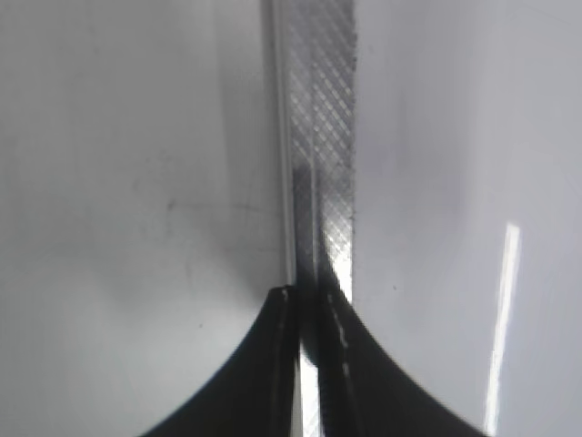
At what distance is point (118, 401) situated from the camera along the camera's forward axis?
0.123 meters

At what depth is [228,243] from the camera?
0.108 meters

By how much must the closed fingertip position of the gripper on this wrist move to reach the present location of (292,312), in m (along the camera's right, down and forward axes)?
(-0.002, -0.007, -0.018)

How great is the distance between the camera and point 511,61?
114mm

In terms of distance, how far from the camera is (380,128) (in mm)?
105

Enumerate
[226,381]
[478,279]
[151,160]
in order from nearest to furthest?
[226,381] < [151,160] < [478,279]

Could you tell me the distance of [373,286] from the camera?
0.119 m

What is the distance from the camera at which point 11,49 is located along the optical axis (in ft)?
0.308

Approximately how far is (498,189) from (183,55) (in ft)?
0.279

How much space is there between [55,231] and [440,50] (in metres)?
0.096

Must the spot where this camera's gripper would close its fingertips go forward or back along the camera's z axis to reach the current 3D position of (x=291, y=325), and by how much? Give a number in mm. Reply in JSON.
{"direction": "back", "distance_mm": 23}

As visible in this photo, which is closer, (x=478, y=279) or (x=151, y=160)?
(x=151, y=160)

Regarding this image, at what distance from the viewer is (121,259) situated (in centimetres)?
10.4

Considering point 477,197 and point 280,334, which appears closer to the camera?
point 280,334

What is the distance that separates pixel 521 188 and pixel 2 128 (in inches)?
4.95

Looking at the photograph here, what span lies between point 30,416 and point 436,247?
0.382 ft

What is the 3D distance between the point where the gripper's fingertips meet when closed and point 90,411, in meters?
0.062

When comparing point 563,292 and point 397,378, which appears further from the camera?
point 563,292

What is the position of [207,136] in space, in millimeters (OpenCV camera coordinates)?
(-18, -15, 99)

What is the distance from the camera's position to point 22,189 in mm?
99

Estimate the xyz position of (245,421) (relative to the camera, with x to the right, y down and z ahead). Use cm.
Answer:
(-0.7, 3.1, 6.4)

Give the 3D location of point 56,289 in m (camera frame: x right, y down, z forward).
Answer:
(-0.055, 0.020, 0.106)

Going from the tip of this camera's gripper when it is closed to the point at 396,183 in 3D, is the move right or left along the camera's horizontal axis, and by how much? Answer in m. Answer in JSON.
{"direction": "right", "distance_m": 0.024}

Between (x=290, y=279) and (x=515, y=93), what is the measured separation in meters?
0.073

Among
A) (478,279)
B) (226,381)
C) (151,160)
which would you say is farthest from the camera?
(478,279)

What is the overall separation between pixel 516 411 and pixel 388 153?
10.0 centimetres

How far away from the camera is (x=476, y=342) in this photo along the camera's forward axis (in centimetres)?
13.2
